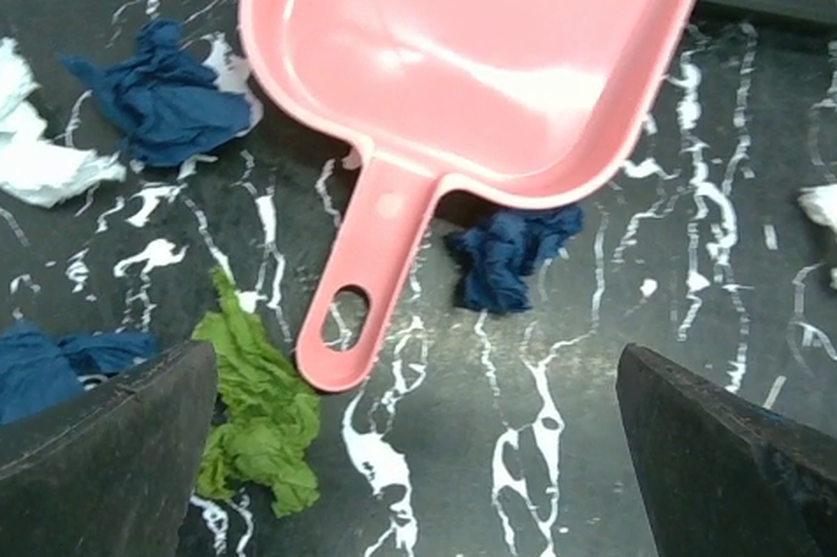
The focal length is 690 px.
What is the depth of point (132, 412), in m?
0.11
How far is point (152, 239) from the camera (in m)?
0.24
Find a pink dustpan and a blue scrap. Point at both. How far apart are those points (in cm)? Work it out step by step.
Pink dustpan: pixel (466, 13), depth ≈ 23.8 cm
Blue scrap: pixel (162, 97), depth ≈ 22.9 cm
Gap across the image ≈ 10.7 cm
Depth gap = 23.8 - 22.9 = 0.9 cm
Straight-line distance = sqrt(gap across the image^2 + depth gap^2) = sqrt(10.7^2 + 0.9^2) = 10.7 cm
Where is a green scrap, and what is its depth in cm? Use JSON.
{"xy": [268, 431], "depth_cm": 21.4}
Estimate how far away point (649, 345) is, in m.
0.26
